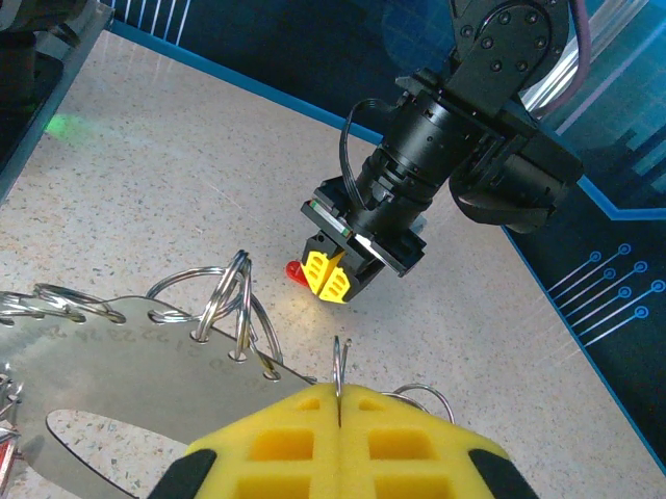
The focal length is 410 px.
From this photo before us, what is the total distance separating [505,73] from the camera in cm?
22.1

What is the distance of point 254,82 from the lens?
0.68 m

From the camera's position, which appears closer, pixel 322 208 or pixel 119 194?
pixel 322 208

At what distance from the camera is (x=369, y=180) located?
0.29m

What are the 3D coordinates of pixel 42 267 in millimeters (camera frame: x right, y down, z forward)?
(-198, 9, 273)

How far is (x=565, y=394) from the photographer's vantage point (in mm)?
496

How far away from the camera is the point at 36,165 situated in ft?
1.07

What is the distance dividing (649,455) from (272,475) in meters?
0.63

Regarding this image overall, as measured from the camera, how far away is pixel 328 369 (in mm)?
338

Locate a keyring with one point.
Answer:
(336,363)

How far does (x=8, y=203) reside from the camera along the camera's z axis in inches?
11.53

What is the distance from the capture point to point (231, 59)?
2.178 feet

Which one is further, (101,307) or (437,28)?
(437,28)

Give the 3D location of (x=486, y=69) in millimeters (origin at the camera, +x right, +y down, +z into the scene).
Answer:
(84, -102, 223)

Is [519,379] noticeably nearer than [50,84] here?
No

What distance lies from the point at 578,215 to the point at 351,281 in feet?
1.83

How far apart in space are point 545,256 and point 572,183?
1.693ft

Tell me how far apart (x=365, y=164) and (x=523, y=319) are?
0.40 metres
